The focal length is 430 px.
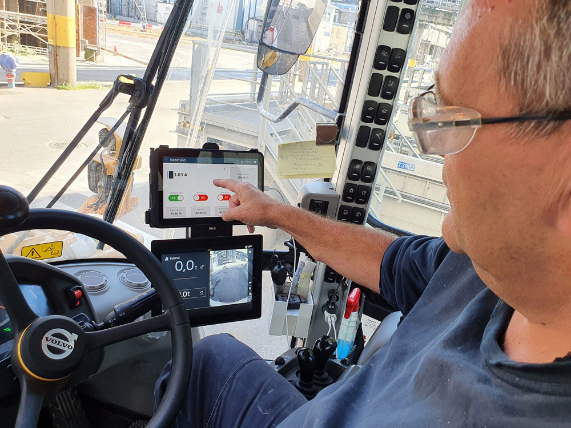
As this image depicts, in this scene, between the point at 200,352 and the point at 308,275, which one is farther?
the point at 308,275

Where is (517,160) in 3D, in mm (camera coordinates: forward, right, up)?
(519, 279, 65)

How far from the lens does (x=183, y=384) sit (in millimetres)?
978

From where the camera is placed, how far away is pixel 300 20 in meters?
1.40

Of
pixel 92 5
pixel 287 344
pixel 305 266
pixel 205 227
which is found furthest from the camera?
pixel 287 344

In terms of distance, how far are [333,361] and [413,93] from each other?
3.23ft

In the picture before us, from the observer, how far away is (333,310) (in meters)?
1.81

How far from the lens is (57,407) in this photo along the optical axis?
49.2 inches

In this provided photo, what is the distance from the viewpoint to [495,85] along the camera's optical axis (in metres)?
0.52

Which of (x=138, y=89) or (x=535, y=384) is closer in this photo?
(x=535, y=384)

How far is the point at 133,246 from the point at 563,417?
93cm

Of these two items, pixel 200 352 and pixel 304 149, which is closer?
pixel 200 352

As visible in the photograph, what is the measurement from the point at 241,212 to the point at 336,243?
30cm

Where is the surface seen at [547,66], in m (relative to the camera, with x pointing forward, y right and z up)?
(0.46, 0.28, 0.16)

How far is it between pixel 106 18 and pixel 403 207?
1.24 metres

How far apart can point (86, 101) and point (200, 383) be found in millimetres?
847

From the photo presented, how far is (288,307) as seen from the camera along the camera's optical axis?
1768 millimetres

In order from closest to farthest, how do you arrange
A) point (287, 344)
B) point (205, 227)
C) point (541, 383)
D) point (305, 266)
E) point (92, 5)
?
point (541, 383) → point (92, 5) → point (205, 227) → point (305, 266) → point (287, 344)

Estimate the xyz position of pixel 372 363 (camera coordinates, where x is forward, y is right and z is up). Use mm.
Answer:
(872, 175, -303)

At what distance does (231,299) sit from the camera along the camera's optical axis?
4.63 feet

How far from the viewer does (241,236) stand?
4.50 ft

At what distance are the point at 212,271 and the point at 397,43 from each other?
95 cm

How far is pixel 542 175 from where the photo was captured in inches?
19.8
